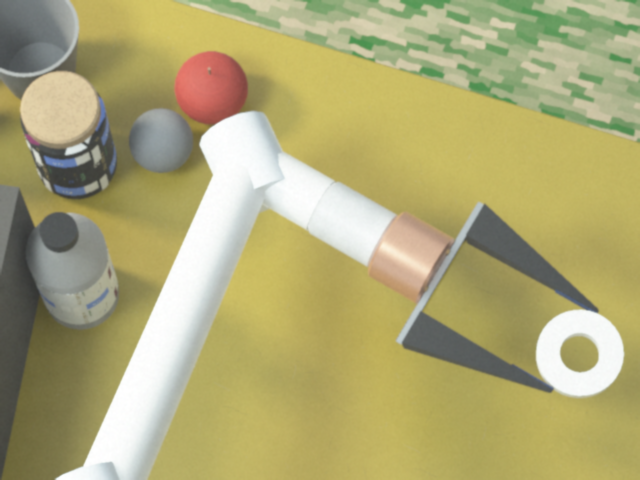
[request] Estimate the distance between the camera and the cup at 36,41. No need to be exact. Spell it out.
[reply] six feet
[request] Estimate the distance between the camera and the bottle at 73,270. No need to be exact. Spell it out.
[reply] five feet
[request] Estimate the distance between the camera and the ball at 161,140. No need to be exact. Spell it out.
[reply] five feet
[request] Estimate the distance between the camera and point 518,381. No need to be exact. Spell it out.
[reply] five feet
